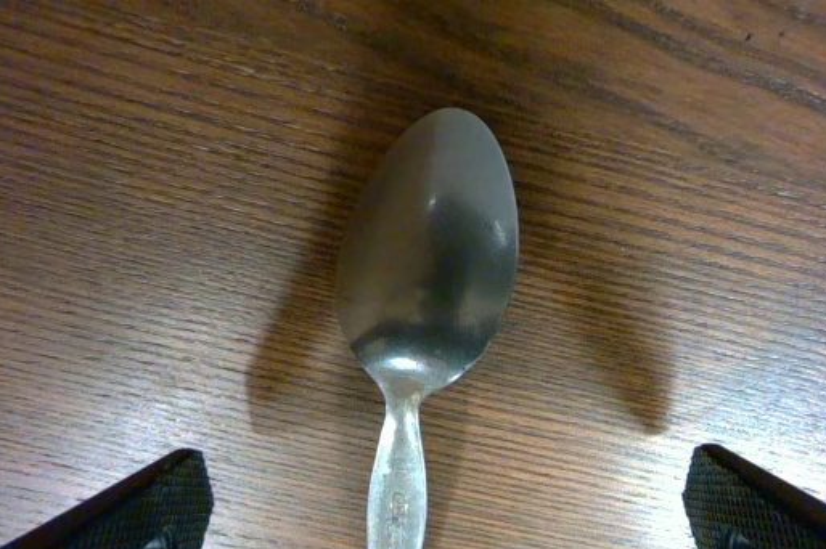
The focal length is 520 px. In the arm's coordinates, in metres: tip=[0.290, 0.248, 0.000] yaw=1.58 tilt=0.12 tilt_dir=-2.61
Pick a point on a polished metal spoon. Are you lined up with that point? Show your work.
Polished metal spoon: pixel (426, 267)
Where the gripper would land: (450, 437)
Error right in the picture ≈ -0.004 m
Error up in the picture ≈ 0.041 m
Picture right, in the arm's axes = (cos(yaw), sin(yaw)) = (cos(1.58), sin(1.58)) = (-0.009, 1.000)
Picture up, in the arm's axes = (-sin(yaw), cos(yaw)) = (-1.000, -0.009)
Move = error right · picture right + error up · picture up = -0.004 · (-0.009, 1.000) + 0.041 · (-1.000, -0.009) = (-0.041, -0.004) m
Target = tip + move = (0.290, 0.248) + (-0.041, -0.004) = (0.249, 0.244) m
Distance to move = √((-0.041)² + (-0.004)²) = 0.041 m
Lined up (within 0.02 m)? 0.041 ≥ 0.02, so no
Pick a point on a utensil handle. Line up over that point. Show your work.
Utensil handle: pixel (397, 498)
Where the gripper would land: (450, 437)
Error right in the picture ≈ -0.010 m
Error up in the picture ≈ -0.007 m
Picture right, in the arm's axes = (cos(yaw), sin(yaw)) = (cos(1.58), sin(1.58)) = (-0.009, 1.000)
Picture up, in the arm's axes = (-sin(yaw), cos(yaw)) = (-1.000, -0.009)
Move = error right · picture right + error up · picture up = -0.010 · (-0.009, 1.000) + (-0.007) · (-1.000, -0.009) = (0.007, -0.010) m
Target = tip + move = (0.290, 0.248) + (0.007, -0.010) = (0.297, 0.238) m
Distance to move = √(0.007² + (-0.010)²) = 0.012 m
Lined up already (within 0.02 m)? 0.012 < 0.02, so yes
